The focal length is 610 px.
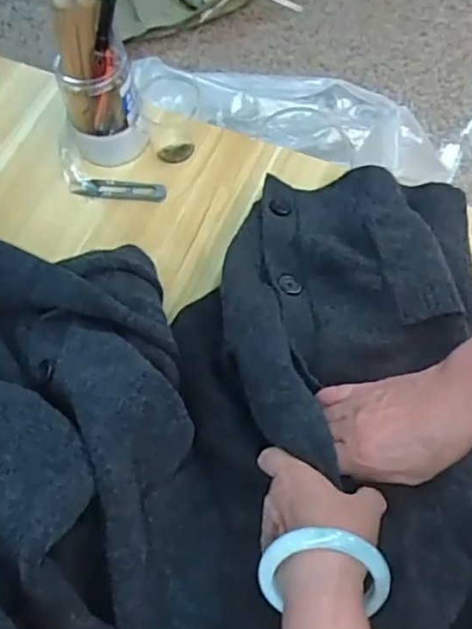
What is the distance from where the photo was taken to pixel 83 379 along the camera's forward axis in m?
0.412

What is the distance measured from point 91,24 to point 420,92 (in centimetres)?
127.3

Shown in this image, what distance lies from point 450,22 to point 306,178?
137.0cm

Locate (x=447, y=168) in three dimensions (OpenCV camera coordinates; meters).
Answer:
(0.511, -0.352, 1.492)

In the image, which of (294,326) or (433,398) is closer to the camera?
(433,398)

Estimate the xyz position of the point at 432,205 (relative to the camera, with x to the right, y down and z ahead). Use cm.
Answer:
(19.4, -10.8, 60.7)

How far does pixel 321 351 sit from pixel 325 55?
1350 millimetres

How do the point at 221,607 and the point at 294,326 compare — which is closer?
the point at 221,607

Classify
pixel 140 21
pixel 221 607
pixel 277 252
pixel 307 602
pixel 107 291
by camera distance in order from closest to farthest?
pixel 307 602 → pixel 221 607 → pixel 107 291 → pixel 277 252 → pixel 140 21

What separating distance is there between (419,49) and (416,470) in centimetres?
158.1

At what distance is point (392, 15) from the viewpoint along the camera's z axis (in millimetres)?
1736

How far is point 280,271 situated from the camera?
55.2cm

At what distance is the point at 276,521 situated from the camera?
365mm

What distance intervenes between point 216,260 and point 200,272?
2.2cm

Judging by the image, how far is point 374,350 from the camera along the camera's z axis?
0.507 meters

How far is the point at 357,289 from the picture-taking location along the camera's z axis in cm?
53.2

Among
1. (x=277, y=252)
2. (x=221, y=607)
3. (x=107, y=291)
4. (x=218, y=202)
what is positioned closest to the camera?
(x=221, y=607)

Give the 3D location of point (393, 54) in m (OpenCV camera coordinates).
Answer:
(0.427, -0.704, 1.675)

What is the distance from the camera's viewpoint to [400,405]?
1.304ft

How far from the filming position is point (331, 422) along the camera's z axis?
1.414 ft

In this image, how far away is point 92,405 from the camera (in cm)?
39.6

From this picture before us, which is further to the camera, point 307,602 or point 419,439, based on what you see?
point 419,439

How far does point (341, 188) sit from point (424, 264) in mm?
132
